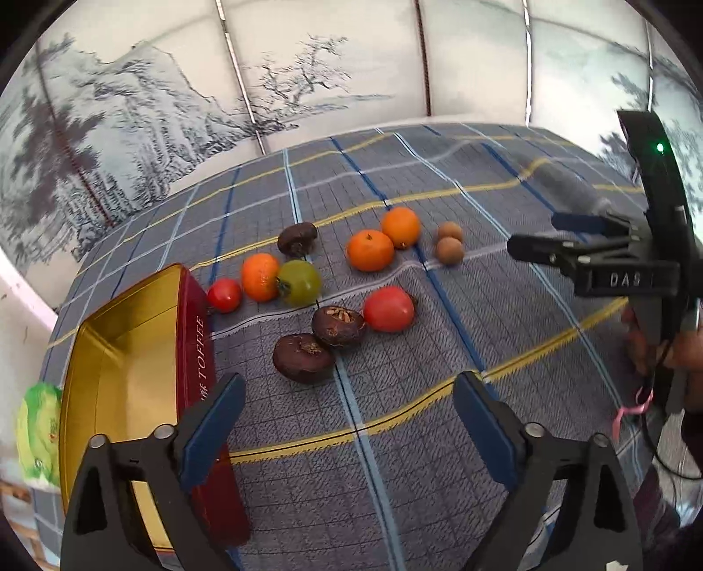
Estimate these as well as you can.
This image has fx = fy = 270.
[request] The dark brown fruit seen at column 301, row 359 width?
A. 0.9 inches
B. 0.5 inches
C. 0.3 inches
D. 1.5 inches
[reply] D
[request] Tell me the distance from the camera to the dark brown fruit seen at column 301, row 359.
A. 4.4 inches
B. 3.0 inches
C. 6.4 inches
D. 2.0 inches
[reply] C
